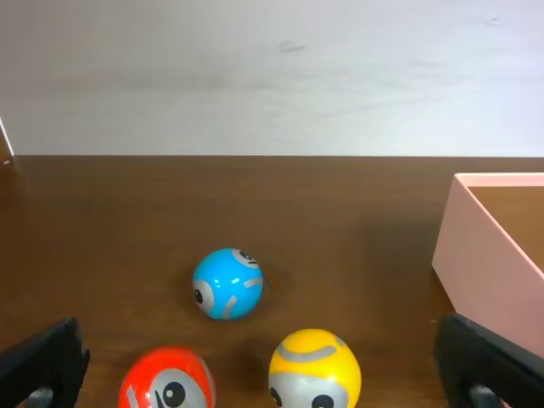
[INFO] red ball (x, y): column 167, row 380
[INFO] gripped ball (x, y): Gripped ball not found.
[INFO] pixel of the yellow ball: column 314, row 368
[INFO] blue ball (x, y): column 229, row 282
